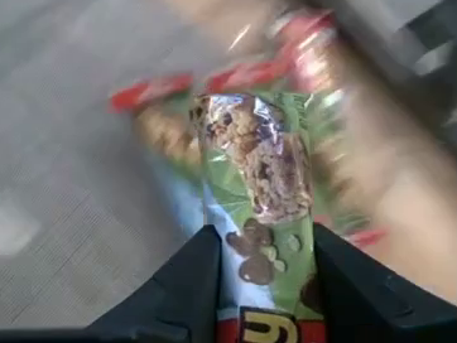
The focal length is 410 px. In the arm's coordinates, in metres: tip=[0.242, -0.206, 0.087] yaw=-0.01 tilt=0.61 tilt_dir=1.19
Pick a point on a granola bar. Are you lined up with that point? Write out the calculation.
Granola bar: at (254, 175)
Spot straight below the gripper: (259, 239)
Gap right in the image ~ -0.008 m
Gap up in the image ~ 0.013 m
Image right, in the arm's axes = (cos(yaw), sin(yaw)) = (cos(-0.01), sin(-0.01)) = (1.000, -0.010)
Image up, in the arm's axes = (-sin(yaw), cos(yaw)) = (0.010, 1.000)
Move = gap right * image right + gap up * image up = -0.008 * (1.000, -0.010) + 0.013 * (0.010, 1.000) = (-0.008, 0.013) m
Goal = tip + move = (0.242, -0.206) + (-0.008, 0.013) = (0.234, -0.193) m
Length of the move = sqrt((-0.008)**2 + 0.013**2) = 0.015 m
Lined up (within 0.02 m)? 0.015 < 0.02, so yes
